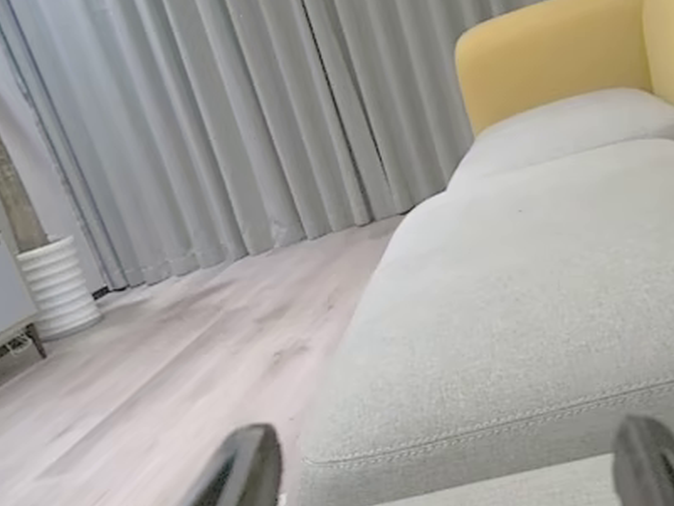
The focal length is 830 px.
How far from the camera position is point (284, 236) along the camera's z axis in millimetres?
3929

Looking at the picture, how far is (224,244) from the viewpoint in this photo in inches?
157.40

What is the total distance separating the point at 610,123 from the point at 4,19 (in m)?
3.038

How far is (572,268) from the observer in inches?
30.80

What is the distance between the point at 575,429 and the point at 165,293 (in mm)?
3216

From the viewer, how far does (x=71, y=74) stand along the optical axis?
399.4 cm

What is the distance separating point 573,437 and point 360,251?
2662 mm

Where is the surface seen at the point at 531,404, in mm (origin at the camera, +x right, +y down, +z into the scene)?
(144, 111, 597)

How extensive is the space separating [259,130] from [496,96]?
4.392ft

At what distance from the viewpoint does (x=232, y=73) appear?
3826 millimetres

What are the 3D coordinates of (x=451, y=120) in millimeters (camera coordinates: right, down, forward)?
(495, -561, 3647)

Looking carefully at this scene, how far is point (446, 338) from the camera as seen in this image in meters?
0.723

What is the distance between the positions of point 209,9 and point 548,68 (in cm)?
166.3

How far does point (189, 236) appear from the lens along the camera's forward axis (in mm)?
4031

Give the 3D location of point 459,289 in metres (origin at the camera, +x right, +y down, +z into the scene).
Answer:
(0.126, 0.038, 0.846)

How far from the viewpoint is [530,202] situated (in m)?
1.134

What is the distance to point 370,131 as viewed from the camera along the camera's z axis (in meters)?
3.737
